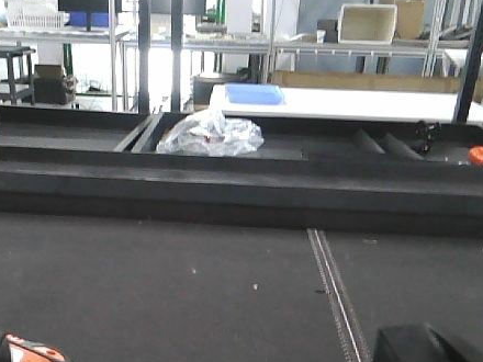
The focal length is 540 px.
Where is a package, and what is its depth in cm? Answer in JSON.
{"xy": [204, 133], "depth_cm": 162.1}
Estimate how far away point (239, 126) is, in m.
1.655
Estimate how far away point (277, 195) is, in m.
0.922
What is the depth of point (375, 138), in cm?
186.4
